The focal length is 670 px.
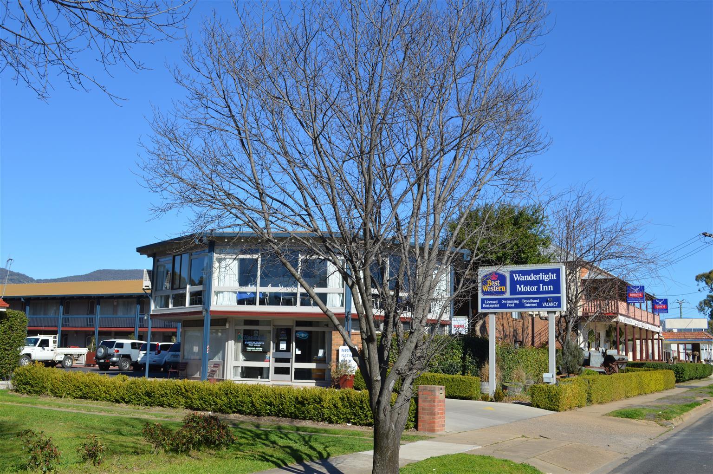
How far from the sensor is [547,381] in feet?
68.2

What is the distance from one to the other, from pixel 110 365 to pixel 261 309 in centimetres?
1659

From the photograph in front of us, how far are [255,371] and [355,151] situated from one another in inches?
745

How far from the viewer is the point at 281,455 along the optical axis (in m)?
10.9

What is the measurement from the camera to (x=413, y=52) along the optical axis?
7984 mm

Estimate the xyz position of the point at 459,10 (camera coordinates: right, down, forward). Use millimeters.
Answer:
(1275, -2790, 8234)

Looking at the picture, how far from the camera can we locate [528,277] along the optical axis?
73.4ft

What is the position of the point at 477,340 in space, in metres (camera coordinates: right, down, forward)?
(4.51, 3.83, 24.77)

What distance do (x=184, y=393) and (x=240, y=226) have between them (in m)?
10.8

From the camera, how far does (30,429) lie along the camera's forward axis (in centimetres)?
1196

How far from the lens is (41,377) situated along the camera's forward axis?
20000 mm

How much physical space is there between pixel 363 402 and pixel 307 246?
26.5ft

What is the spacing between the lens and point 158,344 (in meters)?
37.6

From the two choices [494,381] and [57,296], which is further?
[57,296]

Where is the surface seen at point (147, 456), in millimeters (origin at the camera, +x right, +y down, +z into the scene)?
(-3269, 3433, 10430)

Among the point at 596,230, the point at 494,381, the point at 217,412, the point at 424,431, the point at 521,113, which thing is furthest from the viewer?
the point at 596,230

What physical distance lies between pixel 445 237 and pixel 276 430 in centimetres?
628

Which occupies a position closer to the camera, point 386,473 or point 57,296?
point 386,473

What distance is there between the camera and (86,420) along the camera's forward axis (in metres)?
14.0

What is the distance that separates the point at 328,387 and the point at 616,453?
12378mm

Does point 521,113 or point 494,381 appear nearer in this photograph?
point 521,113

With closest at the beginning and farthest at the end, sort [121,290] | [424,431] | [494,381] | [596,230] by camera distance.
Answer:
[424,431], [494,381], [596,230], [121,290]

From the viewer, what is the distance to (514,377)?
23.5 m
